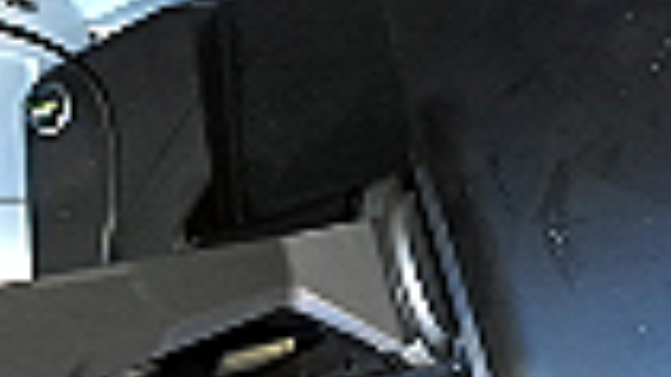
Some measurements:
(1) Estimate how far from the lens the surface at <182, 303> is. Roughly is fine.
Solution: 20 cm
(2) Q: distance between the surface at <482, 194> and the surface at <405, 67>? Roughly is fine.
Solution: 12 cm
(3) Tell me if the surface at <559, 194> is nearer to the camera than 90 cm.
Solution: yes
